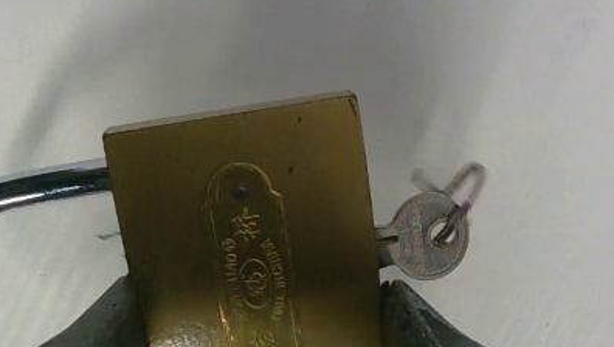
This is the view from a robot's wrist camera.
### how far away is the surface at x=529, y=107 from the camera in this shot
0.205 metres

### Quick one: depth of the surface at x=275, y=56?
0.202 metres

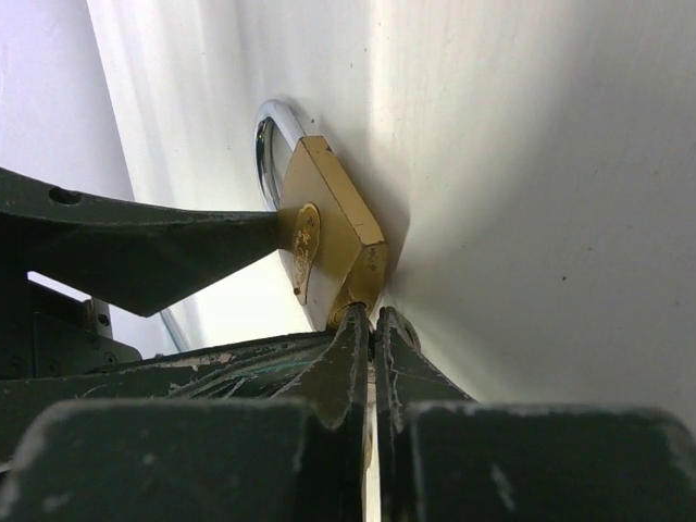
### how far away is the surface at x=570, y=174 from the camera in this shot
0.088 metres

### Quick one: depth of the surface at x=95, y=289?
0.171 metres

